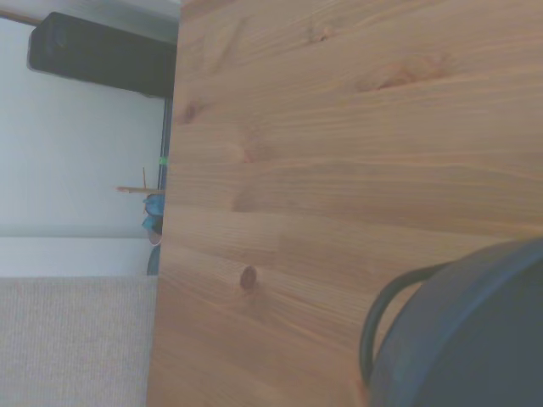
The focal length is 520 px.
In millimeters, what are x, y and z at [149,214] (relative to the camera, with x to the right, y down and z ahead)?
(-469, 34, 2040)

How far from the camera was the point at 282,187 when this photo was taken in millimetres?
432

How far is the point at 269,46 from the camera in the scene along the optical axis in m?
0.46

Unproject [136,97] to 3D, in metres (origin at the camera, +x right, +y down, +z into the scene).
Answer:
(-0.524, -0.429, 2.055)

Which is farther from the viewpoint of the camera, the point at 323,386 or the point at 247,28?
the point at 247,28

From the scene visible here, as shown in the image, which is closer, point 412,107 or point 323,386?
point 412,107

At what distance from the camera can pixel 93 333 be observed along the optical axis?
0.60 metres

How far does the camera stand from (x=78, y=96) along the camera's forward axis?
1.94 meters

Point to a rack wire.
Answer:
(374,310)

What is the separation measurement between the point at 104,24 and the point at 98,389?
57.49 inches

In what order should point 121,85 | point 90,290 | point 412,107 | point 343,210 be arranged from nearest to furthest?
point 412,107
point 343,210
point 90,290
point 121,85

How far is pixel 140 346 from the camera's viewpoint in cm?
62.4

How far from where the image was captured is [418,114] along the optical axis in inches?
12.85

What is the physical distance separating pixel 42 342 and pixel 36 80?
154.6cm

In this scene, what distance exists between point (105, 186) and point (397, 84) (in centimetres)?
182.6

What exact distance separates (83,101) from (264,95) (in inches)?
65.47

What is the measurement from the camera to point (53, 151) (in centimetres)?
191.7

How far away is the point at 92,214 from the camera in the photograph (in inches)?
78.92
